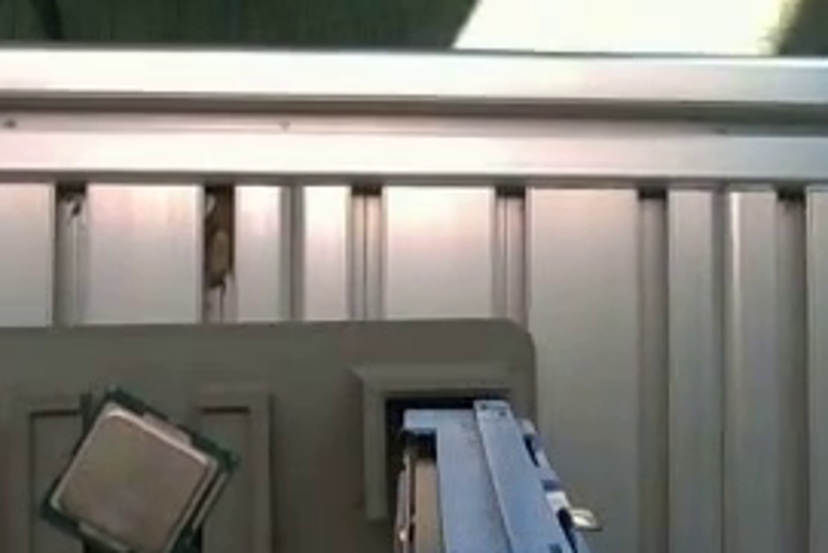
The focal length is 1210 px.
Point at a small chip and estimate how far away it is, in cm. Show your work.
Pixel: (142, 481)
Endpoints: (78, 449), (198, 522)
Span in the image = √((198 - 78)² + (522 - 449)²) = 140 px
Actual span ≈ 3.5 cm
Depth = focal length × actual span / span in the image = 1210 × 3.5 / 140 = 30.2 cm
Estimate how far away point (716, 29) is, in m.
1.212
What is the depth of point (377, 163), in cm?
33.3
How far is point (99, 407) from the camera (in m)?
0.308
